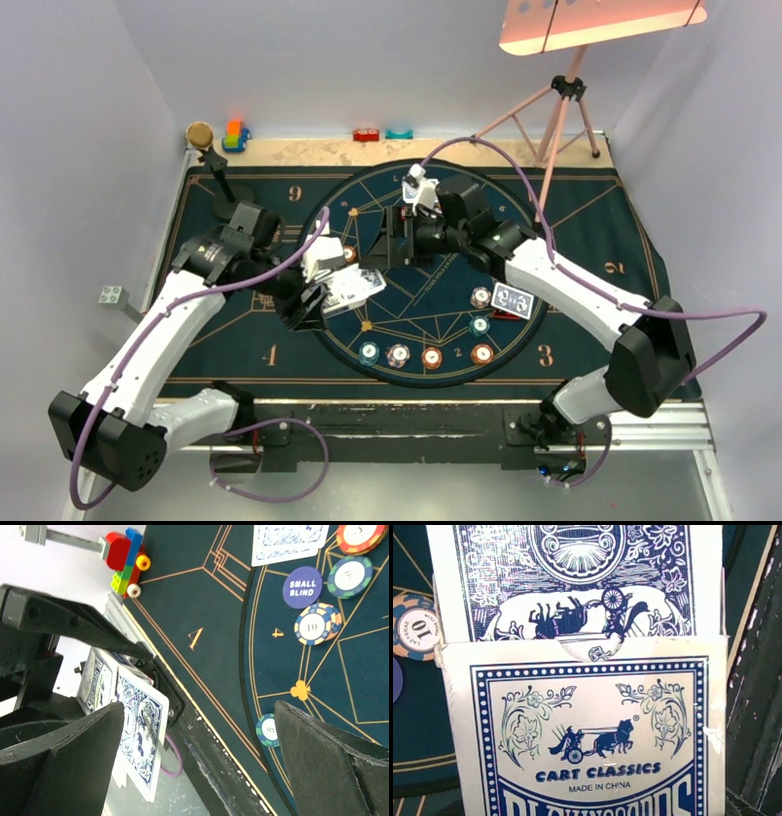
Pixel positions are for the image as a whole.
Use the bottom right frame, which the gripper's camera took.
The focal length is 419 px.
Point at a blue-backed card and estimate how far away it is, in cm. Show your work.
Position in the image: (570, 558)
Edge pixels: (436, 570), (719, 570)
Span in the image = 719 − 436 = 283 px
Real span ≈ 6.2 cm
Depth = focal length × real span / span in the image = 419 × 6.2 / 283 = 9.2 cm
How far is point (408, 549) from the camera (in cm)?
27.8
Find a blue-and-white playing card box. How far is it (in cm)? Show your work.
Position in the image: (589, 809)
Edge pixels: (463, 796), (724, 789)
Span in the image = √((724 − 463)² + (796 − 789)²) = 261 px
Real span ≈ 6.2 cm
Depth = focal length × real span / span in the image = 419 × 6.2 / 261 = 10.0 cm
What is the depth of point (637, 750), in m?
0.099
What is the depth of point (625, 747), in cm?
9.8
